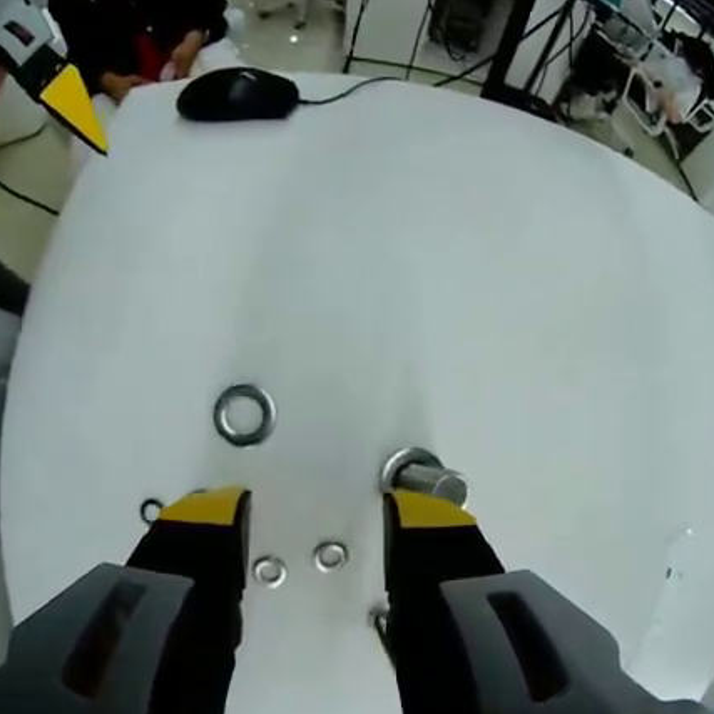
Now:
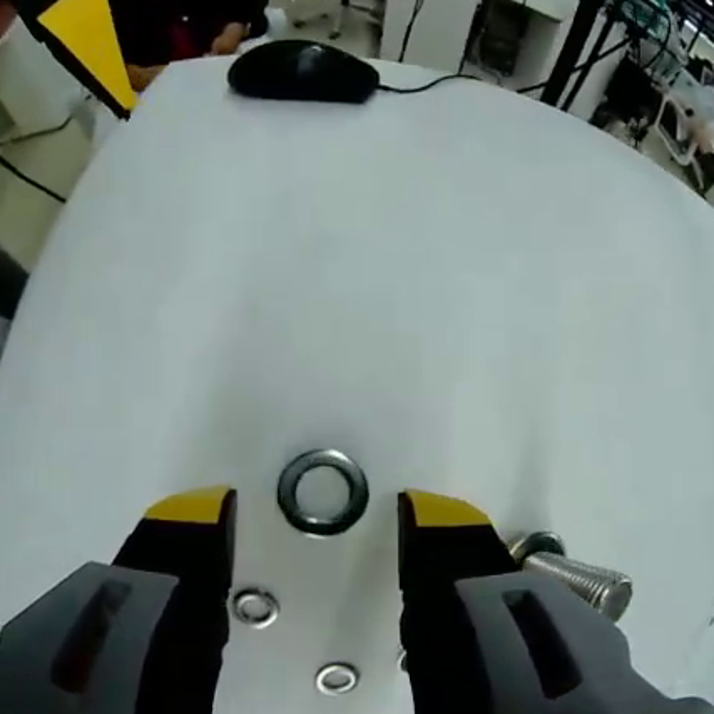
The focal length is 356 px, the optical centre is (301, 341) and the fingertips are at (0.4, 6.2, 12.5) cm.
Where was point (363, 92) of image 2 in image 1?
[287, 108]
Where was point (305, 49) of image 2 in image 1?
[236, 79]
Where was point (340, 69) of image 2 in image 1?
[268, 90]
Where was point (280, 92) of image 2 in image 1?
[221, 115]
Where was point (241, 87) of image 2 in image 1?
[188, 113]
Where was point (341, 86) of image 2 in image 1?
[270, 104]
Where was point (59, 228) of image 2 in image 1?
[54, 244]
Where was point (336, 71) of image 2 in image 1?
[265, 91]
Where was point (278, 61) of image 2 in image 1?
[216, 90]
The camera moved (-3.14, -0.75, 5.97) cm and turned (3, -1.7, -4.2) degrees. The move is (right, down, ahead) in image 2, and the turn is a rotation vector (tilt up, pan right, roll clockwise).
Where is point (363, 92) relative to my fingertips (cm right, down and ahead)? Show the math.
In image 1: (287, 108)
Lens distortion: too large to triangulate
Depth by eye ~ 19.4 cm
Right of the camera ~ 4.2 cm
Down from the camera ~ -16.7 cm
Offset = (right, down, depth) - fingertips = (4.2, -16.7, 19.4) - (0.4, 6.2, 12.5) = (3.8, -22.9, 6.9) cm
Between the fingers? no
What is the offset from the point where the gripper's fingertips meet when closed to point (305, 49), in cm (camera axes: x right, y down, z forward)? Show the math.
In image 1: (236, 79)
Lens distortion: too large to triangulate
Depth by eye ~ 18.2 cm
Right of the camera ~ 0.3 cm
Down from the camera ~ -19.9 cm
Offset = (right, down, depth) - fingertips = (0.3, -19.9, 18.2) - (0.4, 6.2, 12.5) = (-0.1, -26.1, 5.7) cm
Between the fingers? no
